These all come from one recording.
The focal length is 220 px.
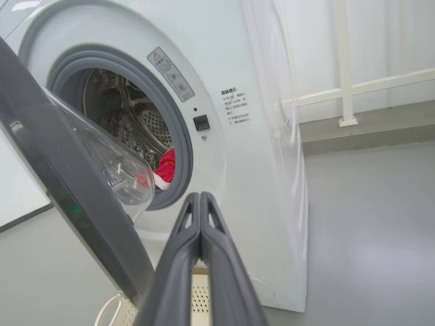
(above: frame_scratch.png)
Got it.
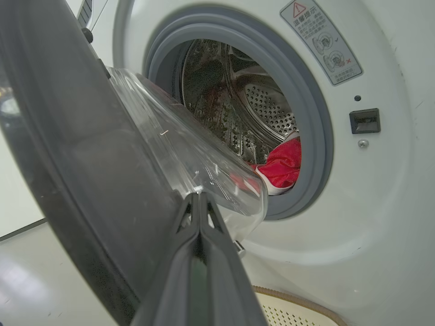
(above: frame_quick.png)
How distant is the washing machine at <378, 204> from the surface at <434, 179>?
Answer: They're about 63 millimeters apart.
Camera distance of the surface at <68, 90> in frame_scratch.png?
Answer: Roughly 433 millimeters from the viewpoint.
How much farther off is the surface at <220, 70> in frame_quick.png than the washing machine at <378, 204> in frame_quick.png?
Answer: Looks like 432 millimeters.
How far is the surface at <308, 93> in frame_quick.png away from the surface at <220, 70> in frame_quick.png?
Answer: It comes to 496 millimeters.
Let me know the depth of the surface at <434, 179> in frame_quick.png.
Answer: Roughly 188 millimeters.
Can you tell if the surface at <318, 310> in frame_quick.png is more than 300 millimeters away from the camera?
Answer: Yep
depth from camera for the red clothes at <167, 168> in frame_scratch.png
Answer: I'd estimate 517 millimeters.
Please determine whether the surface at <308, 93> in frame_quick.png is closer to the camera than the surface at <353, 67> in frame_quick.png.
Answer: Nope
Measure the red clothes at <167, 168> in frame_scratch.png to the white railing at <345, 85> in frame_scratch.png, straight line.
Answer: Around 990 millimeters, point to point.
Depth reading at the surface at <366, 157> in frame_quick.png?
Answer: Looks like 231 millimeters.
